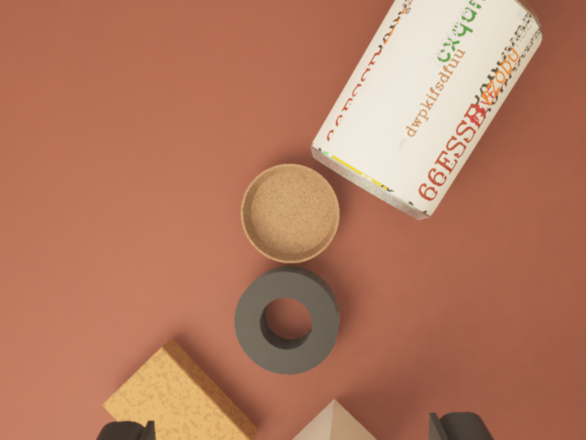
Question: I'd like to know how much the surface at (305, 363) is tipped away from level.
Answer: ~0°.

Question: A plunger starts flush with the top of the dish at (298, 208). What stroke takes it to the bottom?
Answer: ~10mm.

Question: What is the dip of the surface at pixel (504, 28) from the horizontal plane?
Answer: ~25°.

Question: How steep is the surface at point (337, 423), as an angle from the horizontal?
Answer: ~90°.

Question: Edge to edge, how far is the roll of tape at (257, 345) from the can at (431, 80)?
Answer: ~63mm.

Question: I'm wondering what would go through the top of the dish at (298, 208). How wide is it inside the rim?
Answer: ~57mm.

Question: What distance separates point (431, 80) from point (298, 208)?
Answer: ~118mm.

